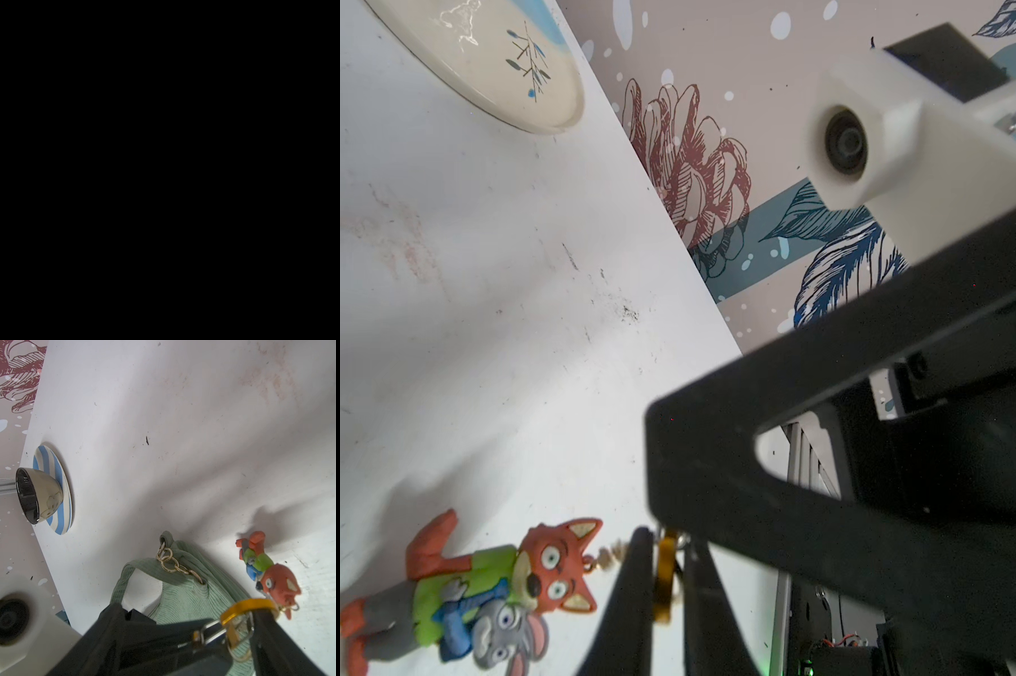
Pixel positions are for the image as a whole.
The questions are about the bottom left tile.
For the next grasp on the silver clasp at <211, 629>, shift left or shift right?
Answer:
right
